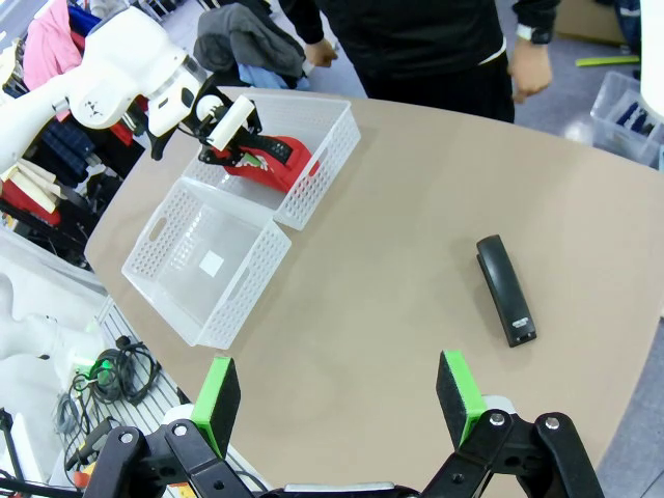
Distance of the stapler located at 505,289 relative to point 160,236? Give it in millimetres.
The distance is about 604 mm.
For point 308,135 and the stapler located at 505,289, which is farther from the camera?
Point 308,135 lies farther out.
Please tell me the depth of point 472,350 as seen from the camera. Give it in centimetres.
Depth: 39.2 cm.
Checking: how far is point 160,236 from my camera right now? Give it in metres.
The camera is 0.675 m from point 160,236.
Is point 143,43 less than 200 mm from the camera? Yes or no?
no
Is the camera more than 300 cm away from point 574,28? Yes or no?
no
